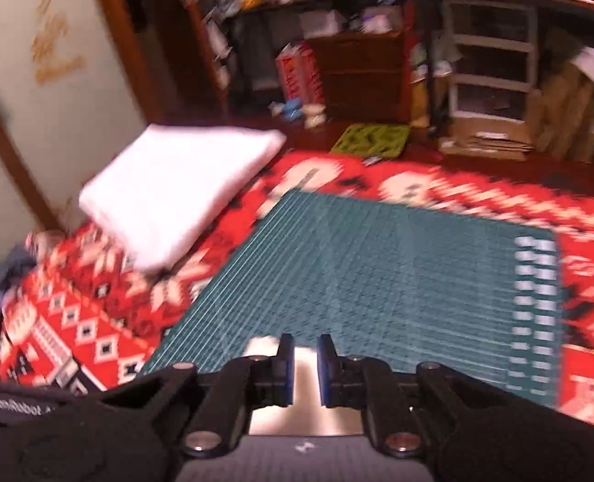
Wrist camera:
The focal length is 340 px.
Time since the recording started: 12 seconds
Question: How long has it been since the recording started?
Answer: 12 seconds

Question: how far past the spot at pixel (176, 323) is the spot at pixel (121, 199), depth-wise
Give it in m. Return JSON.
Answer: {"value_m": 0.125}

Question: The spot at pixel (439, 118) or the spot at pixel (544, 332), which one's closer? Return JSON.
Answer: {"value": "spot at pixel (544, 332)"}

Question: Is the camera more than 0.2 meters away from the folded white garment located at (178, 191)? Return JSON.
Answer: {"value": true}

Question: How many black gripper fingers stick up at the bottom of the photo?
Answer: There are two gripper fingers.

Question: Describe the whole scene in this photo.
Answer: A black robot gripper is in the foreground, facing a surface covered with a red, white and black patterned cloth. A green mat with grid lines and a folded white cloth lie on it. Behind are wooden furniture, a set of drawers and assorted household clutter, slightly blurred.

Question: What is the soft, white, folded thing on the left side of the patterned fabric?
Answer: A folded white cloth

Question: Tell me if the spot at pixel (492, 69) is farther away than the spot at pixel (263, 247). Return JSON.
Answer: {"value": true}

